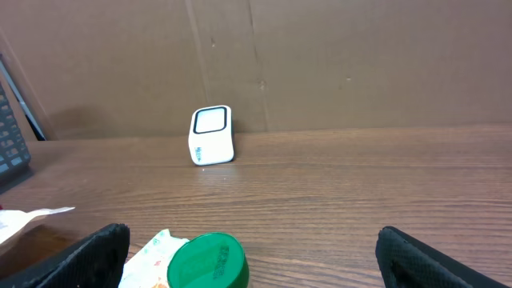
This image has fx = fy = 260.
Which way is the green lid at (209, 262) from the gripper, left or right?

left

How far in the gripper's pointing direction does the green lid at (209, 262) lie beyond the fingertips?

81 mm

